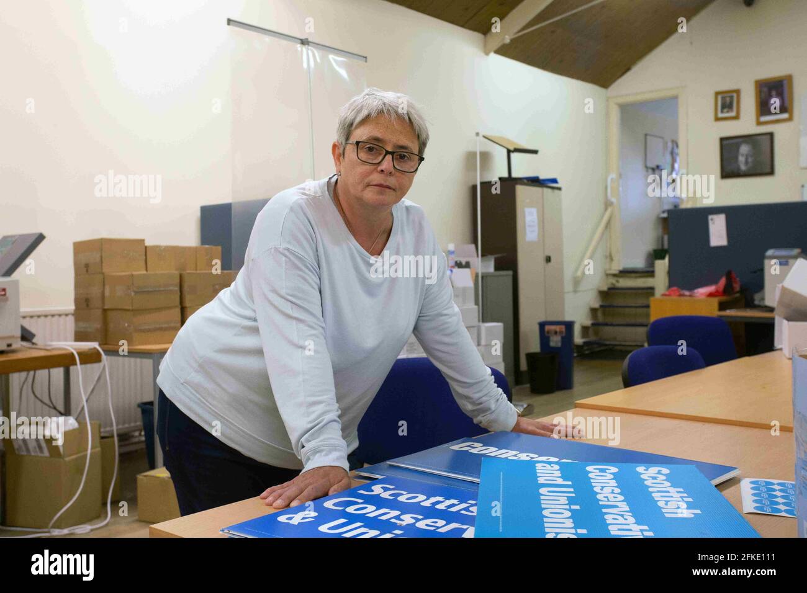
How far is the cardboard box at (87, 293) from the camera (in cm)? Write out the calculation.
Endpoints: (89, 275), (89, 309)
Actual span ≈ 17.7 cm
Span in the image = 309 - 275 = 34 px
Focal length ≈ 740 px
Depth = focal length × actual span / span in the image = 740 × 17.7 / 34 = 385.2 cm
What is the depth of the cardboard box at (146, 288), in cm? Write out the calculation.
Endpoints: (104, 290), (179, 290)
Actual span ≈ 37.9 cm
Span in the image = 179 - 104 = 75 px
Depth = focal length × actual span / span in the image = 740 × 37.9 / 75 = 373.9 cm
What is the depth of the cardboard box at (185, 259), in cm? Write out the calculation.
Endpoints: (185, 246), (185, 271)
Actual span ≈ 13.9 cm
Span in the image = 271 - 246 = 25 px
Depth = focal length × actual span / span in the image = 740 × 13.9 / 25 = 411.4 cm
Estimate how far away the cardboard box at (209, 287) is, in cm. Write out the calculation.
Endpoints: (180, 278), (235, 276)
Actual span ≈ 29.9 cm
Span in the image = √((235 - 180)² + (278 - 276)²) = 55 px
Depth = focal length × actual span / span in the image = 740 × 29.9 / 55 = 402.3 cm
